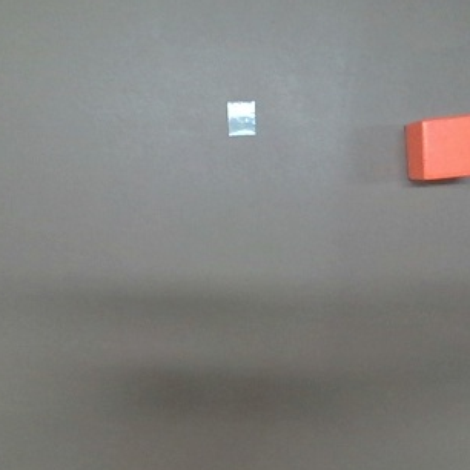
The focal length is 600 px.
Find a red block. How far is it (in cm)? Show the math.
Location: (443, 145)
Edge pixels: (442, 118), (448, 179)
Size in the image = √((448 − 442)² + (179 − 118)²) = 61 px
Real size ≈ 5.0 cm
Depth = focal length × real size / size in the image = 600 × 5.0 / 61 = 49.2 cm
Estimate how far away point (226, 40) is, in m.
0.523
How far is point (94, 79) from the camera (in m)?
0.529
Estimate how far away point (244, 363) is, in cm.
57.0
